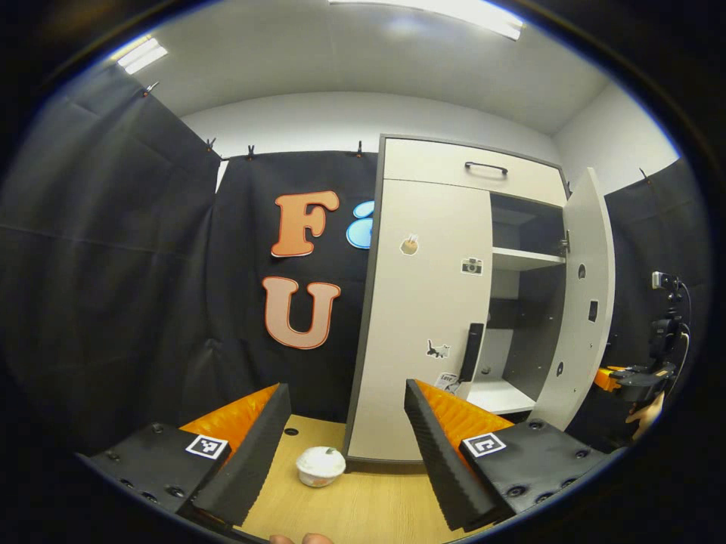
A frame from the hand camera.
Question: What distance separates the spot at (523,149) from the camera? Answer in centimeters. Tell me briefly.
Answer: The spot at (523,149) sits about 122 centimetres away.

Question: The spot at (324,102) vs the spot at (180,165): is the first one farther from the camera? (Y/N)
Answer: Y

Question: How far away from the viewer does the shoe cabinet at (428,317) sit? Answer in centimeters. Tell me briefly.
Answer: It's 50 centimetres away.

Question: how far away is the spot at (254,164) from the camera in this shot
Answer in centimeters. Tell me briefly.
Answer: It's 108 centimetres away.

Question: Tell me: the spot at (235,258) or the spot at (451,120), which is nearer the camera? Tell me briefly.
Answer: The nearer one is the spot at (235,258).

Question: Give me the range from the camera to the spot at (233,152). Answer in centimeters. Tell me briefly.
Answer: About 116 centimetres.

Question: Give the 3D distance separating the spot at (254,164) and the shoe cabinet at (428,317). Answer in centimeters. Tell me briefly.
Answer: Around 119 centimetres, point to point.

